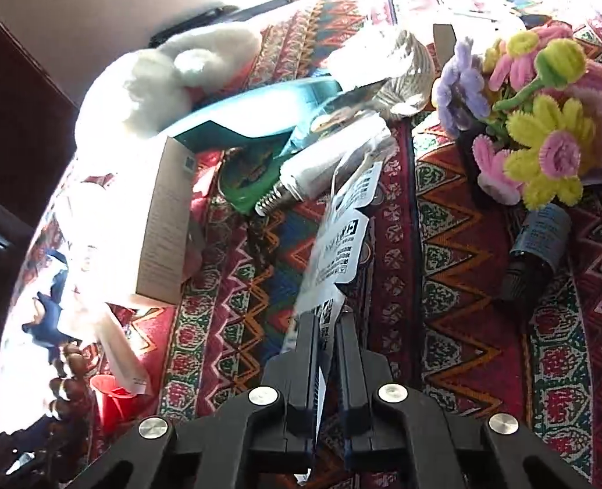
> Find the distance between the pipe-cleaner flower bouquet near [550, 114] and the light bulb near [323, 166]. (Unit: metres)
0.107m
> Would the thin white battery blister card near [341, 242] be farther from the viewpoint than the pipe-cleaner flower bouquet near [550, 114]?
Yes
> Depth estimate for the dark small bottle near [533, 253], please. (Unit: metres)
0.124m
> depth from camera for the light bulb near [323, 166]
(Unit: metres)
0.172m
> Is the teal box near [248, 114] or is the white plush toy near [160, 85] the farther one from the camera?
The white plush toy
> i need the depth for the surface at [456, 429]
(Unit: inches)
2.7in
